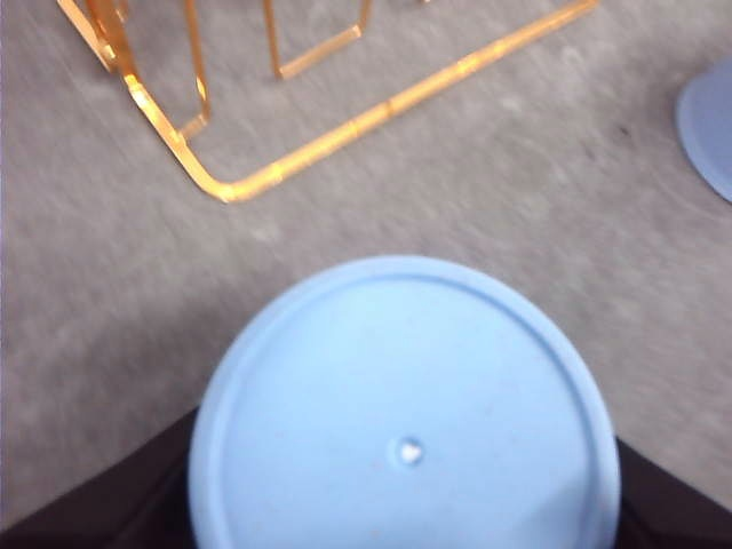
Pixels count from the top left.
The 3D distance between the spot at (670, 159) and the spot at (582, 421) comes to 0.21 m.
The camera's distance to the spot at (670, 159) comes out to 0.24 m.
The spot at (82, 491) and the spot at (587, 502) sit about 0.07 m from each other.
